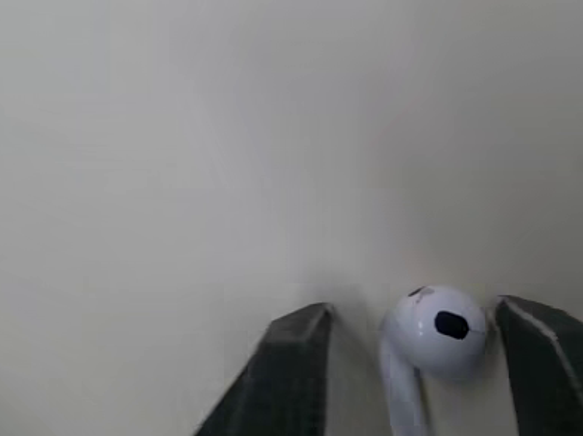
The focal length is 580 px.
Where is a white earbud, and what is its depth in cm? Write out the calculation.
Position in the image: (433, 332)
Edge pixels: (388, 405), (460, 293)
Apparent size = sqrt((460 - 388)^2 + (405 - 293)^2) = 133 px
True size ≈ 2.3 cm
Distance = focal length * true size / apparent size = 580 * 2.3 / 133 = 10.0 cm
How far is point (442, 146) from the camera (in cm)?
9.2
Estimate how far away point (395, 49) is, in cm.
9.0
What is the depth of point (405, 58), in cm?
9.0
